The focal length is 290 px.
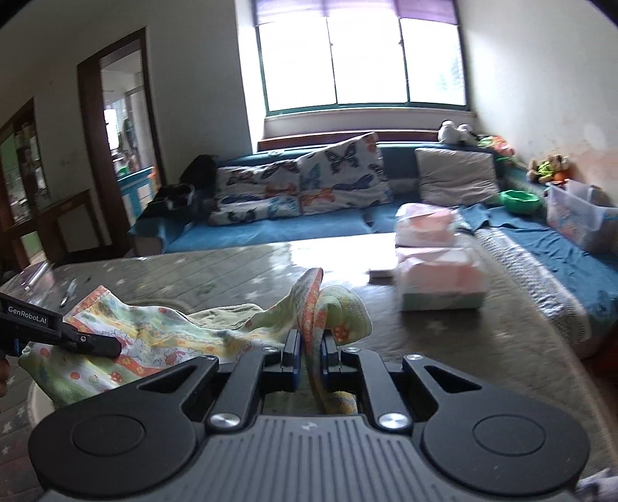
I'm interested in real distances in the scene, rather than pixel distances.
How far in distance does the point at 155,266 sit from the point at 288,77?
8.288 ft

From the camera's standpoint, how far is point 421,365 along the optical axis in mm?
80

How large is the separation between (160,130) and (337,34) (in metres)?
1.863

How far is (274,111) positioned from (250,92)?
0.584 meters

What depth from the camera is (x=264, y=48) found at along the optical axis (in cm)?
216.4

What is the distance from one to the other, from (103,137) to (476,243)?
118.81 inches

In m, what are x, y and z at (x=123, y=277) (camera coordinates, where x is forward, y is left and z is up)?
(0.552, 0.418, -0.022)

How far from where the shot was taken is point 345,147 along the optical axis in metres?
1.767

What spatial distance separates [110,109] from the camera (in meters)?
2.790

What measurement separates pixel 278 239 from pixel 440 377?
1376 millimetres

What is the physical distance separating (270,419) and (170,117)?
2.427m

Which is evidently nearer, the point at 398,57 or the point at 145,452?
the point at 145,452

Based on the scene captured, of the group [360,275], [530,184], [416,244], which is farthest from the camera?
[530,184]

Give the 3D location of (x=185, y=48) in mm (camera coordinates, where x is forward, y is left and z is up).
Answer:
(1579, 953, 1696)

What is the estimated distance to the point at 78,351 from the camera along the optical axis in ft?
0.582

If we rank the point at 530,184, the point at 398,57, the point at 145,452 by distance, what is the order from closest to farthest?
the point at 145,452, the point at 530,184, the point at 398,57

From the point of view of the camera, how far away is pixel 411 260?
1.169ft

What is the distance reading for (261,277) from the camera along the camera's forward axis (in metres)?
0.486

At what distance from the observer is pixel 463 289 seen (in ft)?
1.075

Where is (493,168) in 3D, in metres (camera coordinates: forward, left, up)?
(1.665, -1.326, 0.715)

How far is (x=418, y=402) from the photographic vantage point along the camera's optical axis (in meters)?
0.070

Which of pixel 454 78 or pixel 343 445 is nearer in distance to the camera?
pixel 343 445
